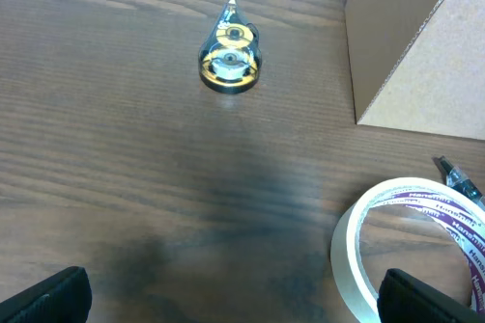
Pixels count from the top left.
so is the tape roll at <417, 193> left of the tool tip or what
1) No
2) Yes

1

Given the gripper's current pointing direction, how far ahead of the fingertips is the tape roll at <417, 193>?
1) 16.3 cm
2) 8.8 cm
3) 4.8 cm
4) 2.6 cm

2

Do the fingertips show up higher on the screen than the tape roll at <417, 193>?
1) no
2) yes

1

